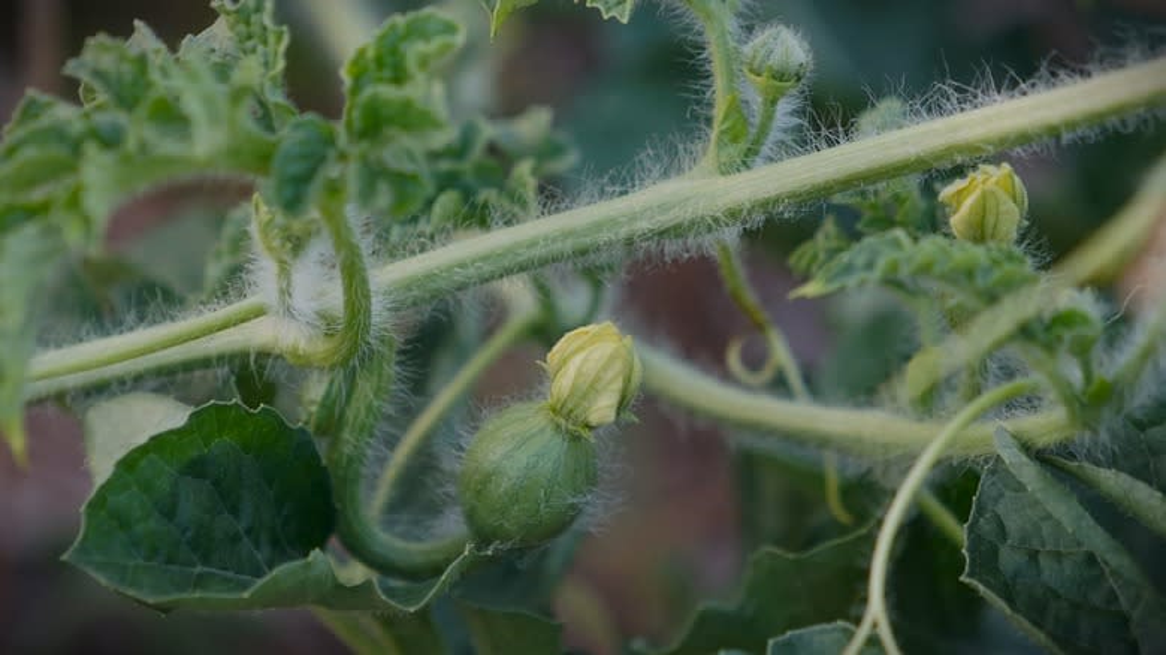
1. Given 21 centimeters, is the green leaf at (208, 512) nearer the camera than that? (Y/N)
N
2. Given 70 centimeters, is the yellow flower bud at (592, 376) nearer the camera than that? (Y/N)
Y
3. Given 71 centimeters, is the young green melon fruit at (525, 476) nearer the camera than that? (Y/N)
Y
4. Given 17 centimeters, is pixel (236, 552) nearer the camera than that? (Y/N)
N
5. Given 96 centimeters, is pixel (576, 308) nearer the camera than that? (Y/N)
Y
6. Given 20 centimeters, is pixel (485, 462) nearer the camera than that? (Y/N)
N
